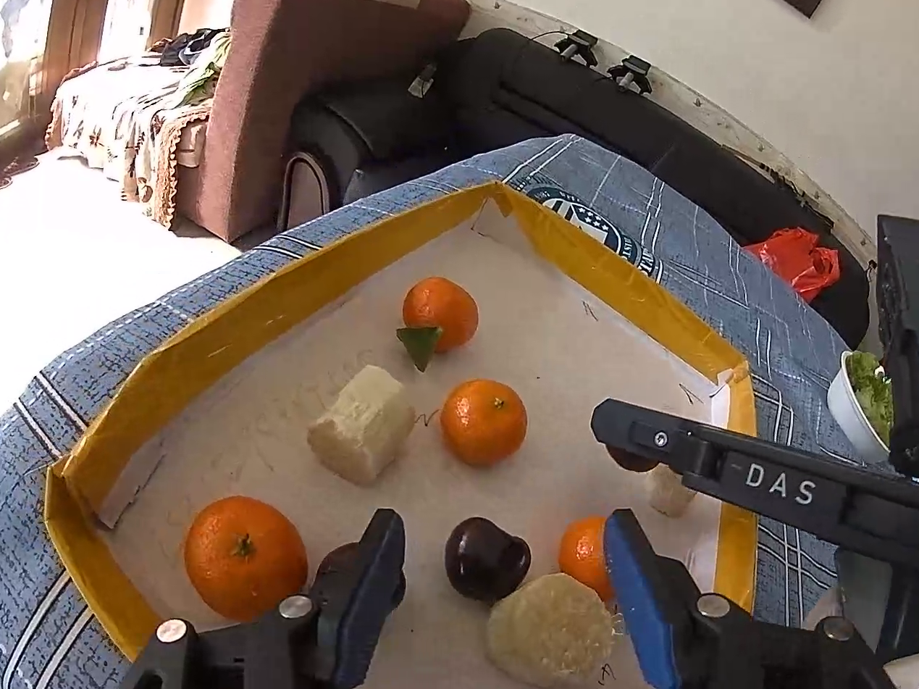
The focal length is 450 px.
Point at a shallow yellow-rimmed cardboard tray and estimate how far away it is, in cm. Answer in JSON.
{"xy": [508, 249], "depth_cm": 30.3}
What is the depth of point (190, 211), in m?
1.11
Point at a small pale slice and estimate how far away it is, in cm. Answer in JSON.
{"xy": [368, 422], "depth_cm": 14.5}
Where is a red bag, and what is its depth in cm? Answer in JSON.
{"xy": [794, 256], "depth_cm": 98.5}
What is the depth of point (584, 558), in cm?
15.6
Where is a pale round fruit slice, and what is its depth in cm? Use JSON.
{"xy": [552, 632], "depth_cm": 12.3}
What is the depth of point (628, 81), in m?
1.22
